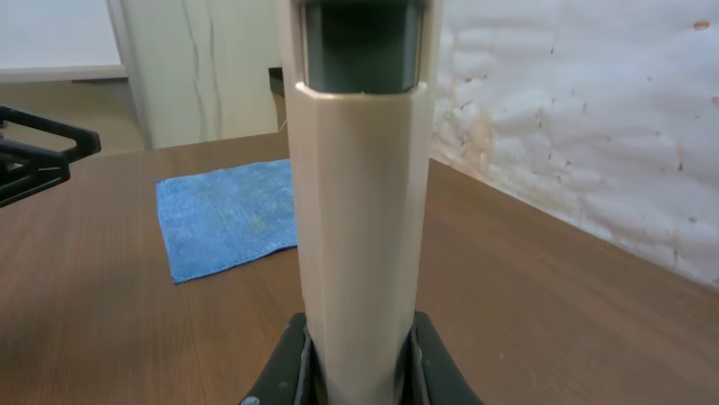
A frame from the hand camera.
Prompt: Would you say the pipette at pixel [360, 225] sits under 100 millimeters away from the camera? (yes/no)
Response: yes

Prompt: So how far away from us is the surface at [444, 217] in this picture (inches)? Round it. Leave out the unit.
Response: 20

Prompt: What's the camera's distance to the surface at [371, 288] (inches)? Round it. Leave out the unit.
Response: 3

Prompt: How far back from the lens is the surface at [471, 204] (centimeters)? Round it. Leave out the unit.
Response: 56

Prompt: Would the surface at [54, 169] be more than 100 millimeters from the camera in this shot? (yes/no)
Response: yes

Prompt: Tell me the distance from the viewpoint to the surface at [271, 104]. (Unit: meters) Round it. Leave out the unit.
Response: 1.65

